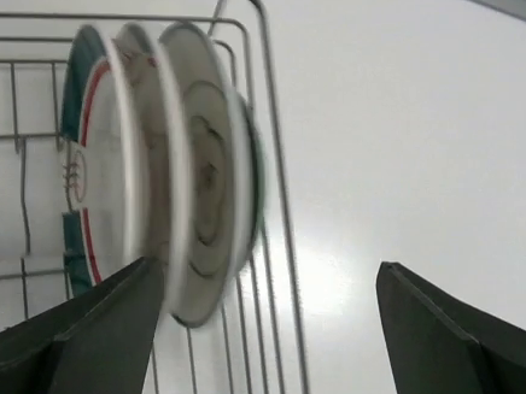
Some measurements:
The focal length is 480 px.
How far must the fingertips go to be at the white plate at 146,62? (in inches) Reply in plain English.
6.2 inches from the fingertips.
